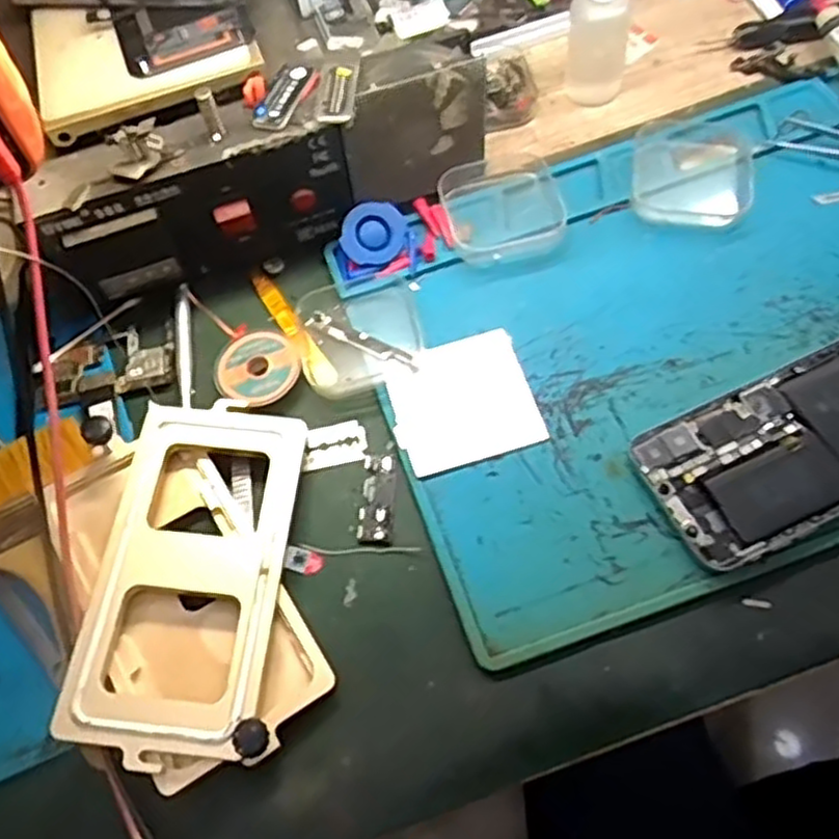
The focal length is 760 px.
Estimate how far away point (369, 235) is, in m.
0.43
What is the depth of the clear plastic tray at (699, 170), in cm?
43.0
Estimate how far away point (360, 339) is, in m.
0.40
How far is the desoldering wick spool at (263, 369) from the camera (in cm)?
40.2
